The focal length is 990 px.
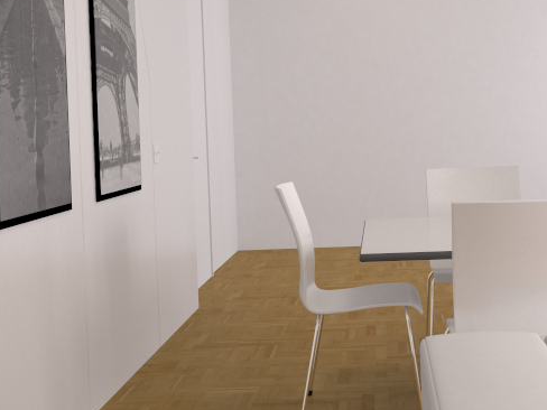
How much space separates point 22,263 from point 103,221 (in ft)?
3.27

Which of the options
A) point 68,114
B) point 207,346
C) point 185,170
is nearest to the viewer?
point 68,114

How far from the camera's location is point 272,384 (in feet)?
15.1

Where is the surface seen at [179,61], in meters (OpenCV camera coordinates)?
(-0.58, -0.90, 6.23)

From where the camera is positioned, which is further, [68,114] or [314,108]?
[314,108]

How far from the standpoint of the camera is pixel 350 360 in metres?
4.99

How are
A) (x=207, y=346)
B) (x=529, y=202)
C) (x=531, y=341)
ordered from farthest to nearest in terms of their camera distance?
(x=207, y=346)
(x=529, y=202)
(x=531, y=341)

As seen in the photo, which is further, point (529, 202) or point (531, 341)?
point (529, 202)

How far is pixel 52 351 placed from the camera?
12.4ft

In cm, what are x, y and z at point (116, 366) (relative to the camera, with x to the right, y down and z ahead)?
(-71, 73, 464)

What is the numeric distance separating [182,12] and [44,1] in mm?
2697

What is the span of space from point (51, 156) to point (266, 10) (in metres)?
5.92

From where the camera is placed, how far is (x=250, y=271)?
322 inches

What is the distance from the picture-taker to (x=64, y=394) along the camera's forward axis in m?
3.92

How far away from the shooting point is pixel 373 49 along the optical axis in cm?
930

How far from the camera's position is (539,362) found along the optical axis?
4.29 feet

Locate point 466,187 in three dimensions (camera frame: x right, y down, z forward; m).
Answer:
(0.98, -0.09, 4.98)

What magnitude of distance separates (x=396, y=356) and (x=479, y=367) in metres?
3.77

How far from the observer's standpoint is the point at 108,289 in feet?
14.9

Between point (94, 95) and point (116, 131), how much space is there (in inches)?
12.7

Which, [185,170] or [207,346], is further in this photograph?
[185,170]

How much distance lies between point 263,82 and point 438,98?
1.67 metres

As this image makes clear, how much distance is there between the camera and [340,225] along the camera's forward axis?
9.48 m
